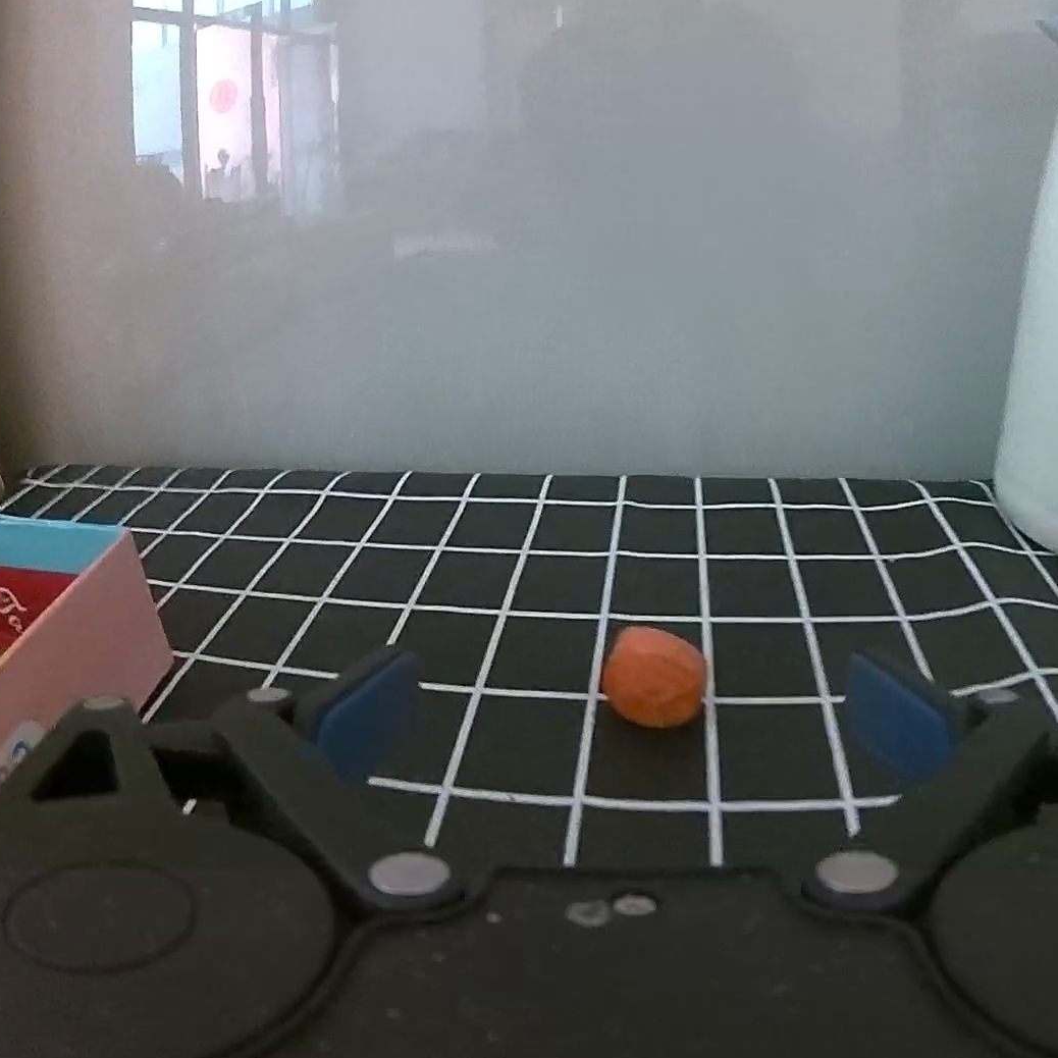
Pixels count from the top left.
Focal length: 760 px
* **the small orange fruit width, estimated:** 3.2 cm
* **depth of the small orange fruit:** 22.1 cm
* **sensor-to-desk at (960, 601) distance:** 28.5 cm
